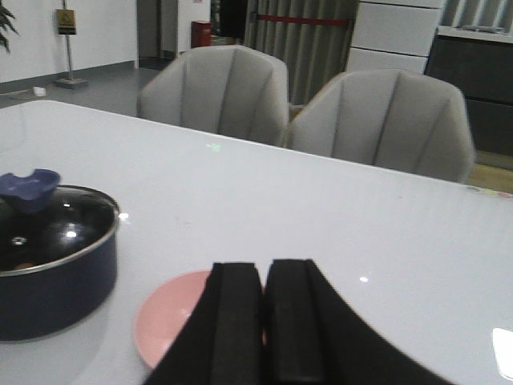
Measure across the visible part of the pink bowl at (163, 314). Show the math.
Physical span ≈ 9.2 cm
Edge pixels: (138, 352), (190, 271)
Span in the image = sqrt((190 - 138)^2 + (352 - 271)^2) = 96 px
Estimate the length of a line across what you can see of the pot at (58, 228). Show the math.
Physical span ≈ 15.3 cm
Edge pixels: (59, 176), (59, 329)
Span in the image = 329 - 176 = 153 px
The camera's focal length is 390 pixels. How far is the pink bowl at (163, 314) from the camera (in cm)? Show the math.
Distance from the camera = focal length * physical span / span in the image = 390 * 9.2 / 96 = 37.4 cm
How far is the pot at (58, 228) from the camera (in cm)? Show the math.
Distance from the camera = focal length * physical span / span in the image = 390 * 15.3 / 153 = 39.0 cm
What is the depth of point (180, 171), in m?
0.775
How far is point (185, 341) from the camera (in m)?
0.079
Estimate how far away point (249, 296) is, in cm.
9.6
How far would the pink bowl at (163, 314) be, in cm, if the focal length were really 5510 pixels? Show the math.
Distance from the camera = focal length * physical span / span in the image = 5510 * 9.2 / 96 = 528.0 cm
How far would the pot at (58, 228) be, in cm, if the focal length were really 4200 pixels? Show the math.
Distance from the camera = focal length * physical span / span in the image = 4200 * 15.3 / 153 = 420.0 cm
